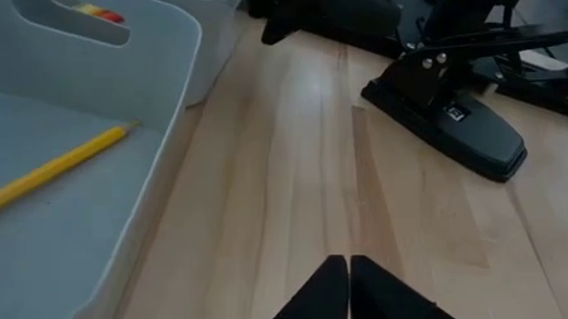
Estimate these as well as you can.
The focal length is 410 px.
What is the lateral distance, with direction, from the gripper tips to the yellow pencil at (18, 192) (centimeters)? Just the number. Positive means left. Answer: +15.2
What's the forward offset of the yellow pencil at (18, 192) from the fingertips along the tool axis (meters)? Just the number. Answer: 0.085
